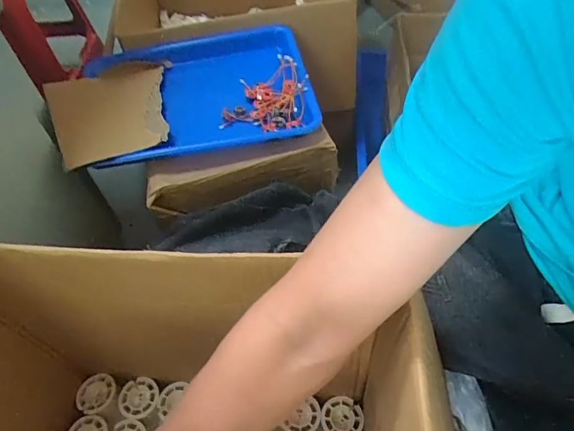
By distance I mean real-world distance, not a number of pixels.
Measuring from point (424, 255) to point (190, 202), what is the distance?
0.395 metres

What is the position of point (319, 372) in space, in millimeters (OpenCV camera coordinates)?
(22, 109, 301)

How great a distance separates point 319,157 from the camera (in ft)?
1.909

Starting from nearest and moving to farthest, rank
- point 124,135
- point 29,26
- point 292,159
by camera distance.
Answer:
1. point 292,159
2. point 124,135
3. point 29,26

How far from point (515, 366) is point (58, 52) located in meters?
1.614

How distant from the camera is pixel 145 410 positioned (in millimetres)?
591

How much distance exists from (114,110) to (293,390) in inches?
21.81

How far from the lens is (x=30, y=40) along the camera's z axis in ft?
3.207

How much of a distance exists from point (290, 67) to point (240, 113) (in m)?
0.098

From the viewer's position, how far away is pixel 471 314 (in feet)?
1.252

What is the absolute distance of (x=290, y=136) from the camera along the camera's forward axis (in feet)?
1.864

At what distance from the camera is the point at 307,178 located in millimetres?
609

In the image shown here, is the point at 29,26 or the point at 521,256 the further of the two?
the point at 29,26

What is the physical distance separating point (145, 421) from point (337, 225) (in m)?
0.483

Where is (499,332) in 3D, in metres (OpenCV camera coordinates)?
(0.185, 0.102, 0.377)

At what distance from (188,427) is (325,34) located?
0.742 m

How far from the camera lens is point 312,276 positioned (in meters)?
0.263

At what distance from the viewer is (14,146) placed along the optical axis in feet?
1.914

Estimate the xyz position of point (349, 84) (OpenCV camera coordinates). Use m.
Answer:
(0.160, -0.335, 1.107)

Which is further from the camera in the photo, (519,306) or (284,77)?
(284,77)

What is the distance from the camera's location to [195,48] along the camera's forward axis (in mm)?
694

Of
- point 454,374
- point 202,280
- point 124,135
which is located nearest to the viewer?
point 202,280

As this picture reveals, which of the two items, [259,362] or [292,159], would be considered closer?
[259,362]
